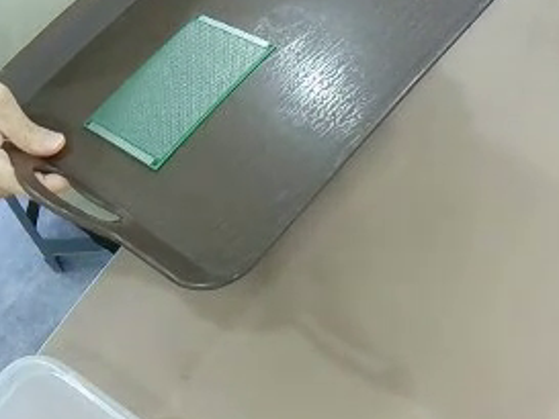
Q: Distance of the spot at pixel (445, 377) from the lens in cm? Digits only.
A: 53.0
Q: What is the depth value of the spot at pixel (228, 350) in cm? Digits only.
A: 58.3
Q: Could you estimate how far the spot at pixel (455, 311) is from the camera in cm? Digits only.
A: 55.5
Q: distance camera the spot at pixel (381, 144)
Report lengths in cm. Digits only.
A: 65.3
Q: From the viewpoint of this shot, is the spot at pixel (363, 321) under 100 cm away?
A: yep
